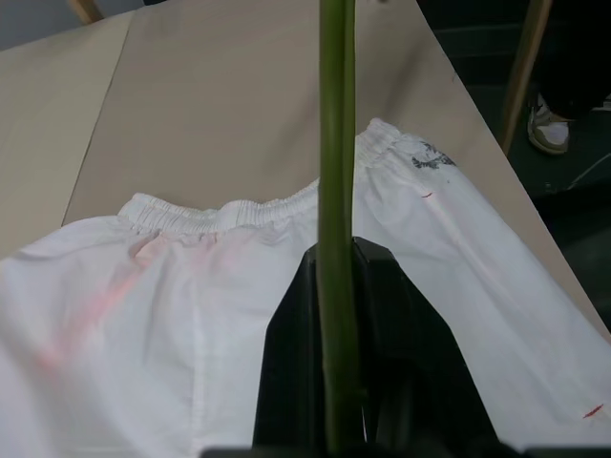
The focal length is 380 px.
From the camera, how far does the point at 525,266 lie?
0.678 ft

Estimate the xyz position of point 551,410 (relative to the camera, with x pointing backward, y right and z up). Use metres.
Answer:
(-0.171, 0.114, -0.085)

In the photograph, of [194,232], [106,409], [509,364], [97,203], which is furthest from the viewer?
[97,203]

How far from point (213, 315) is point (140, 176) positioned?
18.2 cm

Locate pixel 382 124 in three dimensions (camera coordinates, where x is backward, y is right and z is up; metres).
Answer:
(-0.264, 0.055, 0.074)

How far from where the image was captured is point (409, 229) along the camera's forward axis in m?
0.223

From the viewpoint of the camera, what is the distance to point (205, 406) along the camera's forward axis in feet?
0.697

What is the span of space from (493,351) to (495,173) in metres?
0.138

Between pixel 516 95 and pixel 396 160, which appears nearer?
pixel 396 160

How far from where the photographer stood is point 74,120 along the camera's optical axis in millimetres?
431

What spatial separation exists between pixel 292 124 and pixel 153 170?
0.446 ft

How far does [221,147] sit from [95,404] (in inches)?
8.80

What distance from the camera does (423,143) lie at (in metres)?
0.245

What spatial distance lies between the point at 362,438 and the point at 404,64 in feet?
1.185

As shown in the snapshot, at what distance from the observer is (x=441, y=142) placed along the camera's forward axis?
29.2 cm

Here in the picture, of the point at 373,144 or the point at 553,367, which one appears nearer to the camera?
the point at 553,367

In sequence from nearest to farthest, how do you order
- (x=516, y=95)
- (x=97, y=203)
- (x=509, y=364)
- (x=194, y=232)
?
(x=509, y=364) → (x=194, y=232) → (x=97, y=203) → (x=516, y=95)

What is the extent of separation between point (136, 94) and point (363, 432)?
46.1 cm

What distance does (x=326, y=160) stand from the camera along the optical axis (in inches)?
2.89

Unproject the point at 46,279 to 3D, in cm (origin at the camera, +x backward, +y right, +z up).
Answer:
(-25.6, -17.8, -3.5)

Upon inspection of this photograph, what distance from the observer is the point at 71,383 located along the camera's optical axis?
232mm

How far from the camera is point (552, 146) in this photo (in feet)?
3.694

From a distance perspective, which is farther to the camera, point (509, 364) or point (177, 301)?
point (177, 301)
